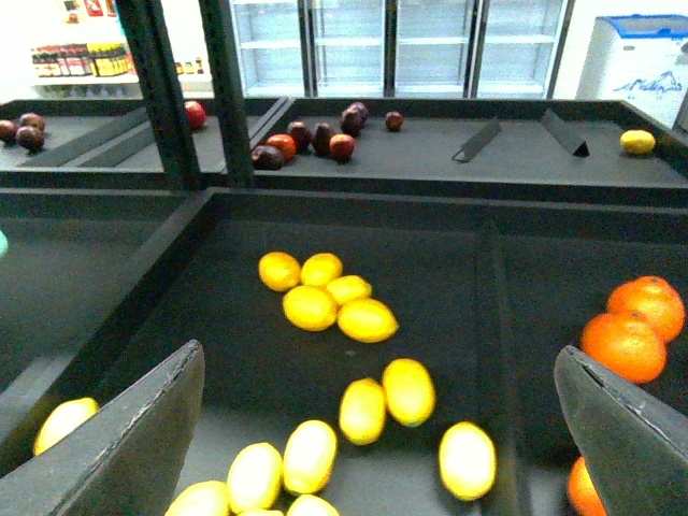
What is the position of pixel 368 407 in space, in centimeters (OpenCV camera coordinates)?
(2.9, 17.7, 52.2)

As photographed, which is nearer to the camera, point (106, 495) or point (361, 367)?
point (106, 495)

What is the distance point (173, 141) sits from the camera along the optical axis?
36.69 inches

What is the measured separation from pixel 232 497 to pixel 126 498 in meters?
0.418

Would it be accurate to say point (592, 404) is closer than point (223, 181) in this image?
Yes

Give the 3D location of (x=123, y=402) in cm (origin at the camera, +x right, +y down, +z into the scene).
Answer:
(-4.0, 2.5, 7.6)

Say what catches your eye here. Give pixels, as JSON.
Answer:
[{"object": "tray", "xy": [214, 283]}]

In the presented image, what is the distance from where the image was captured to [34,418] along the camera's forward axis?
502 mm

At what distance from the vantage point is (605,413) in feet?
0.273

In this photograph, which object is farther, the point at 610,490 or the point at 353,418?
the point at 353,418

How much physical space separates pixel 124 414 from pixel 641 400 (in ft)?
0.307

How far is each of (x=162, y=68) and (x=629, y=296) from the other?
0.930 meters

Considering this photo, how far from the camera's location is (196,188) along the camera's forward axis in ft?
3.323

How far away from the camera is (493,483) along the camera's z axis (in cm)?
43.9

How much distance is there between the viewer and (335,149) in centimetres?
124.3

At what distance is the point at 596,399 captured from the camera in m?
0.086

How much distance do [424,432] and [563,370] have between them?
48.0cm

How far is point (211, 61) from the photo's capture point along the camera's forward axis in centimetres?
87.0
